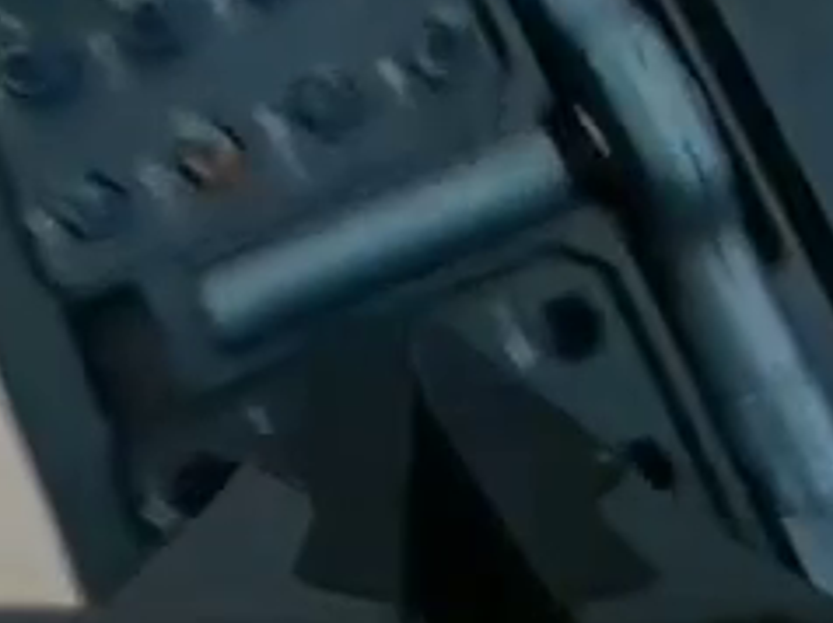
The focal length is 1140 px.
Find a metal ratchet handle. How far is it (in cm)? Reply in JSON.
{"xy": [652, 113], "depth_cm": 13.6}
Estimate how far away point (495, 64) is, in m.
0.138
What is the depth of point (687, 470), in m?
0.125
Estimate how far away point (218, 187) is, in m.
0.138
